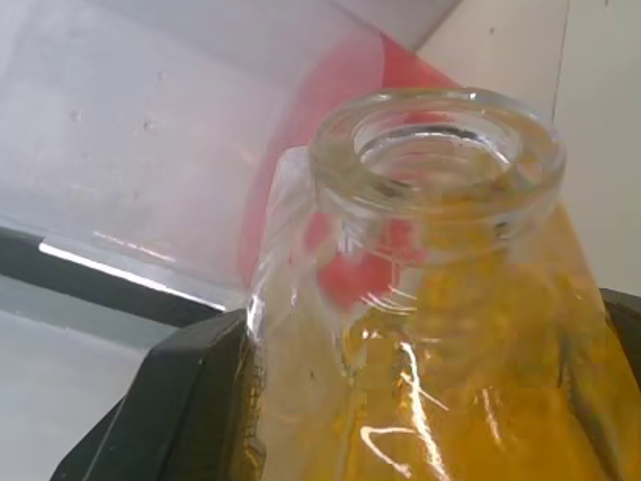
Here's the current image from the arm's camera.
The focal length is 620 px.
Comparing point (637, 332) with point (317, 86), the nearer to the camera is point (637, 332).
From the viewpoint of this photo, point (394, 122) is 3.8 inches away.
Depth-wise, of point (613, 21) and point (271, 292), the nearer is point (271, 292).
The real-world distance between point (394, 122) and point (271, 292) is approximately 1.3 inches.
From the viewpoint of this photo, point (318, 54) is 11.4 inches away.
Point (489, 257) has a depth from the camera of 3.3 inches.
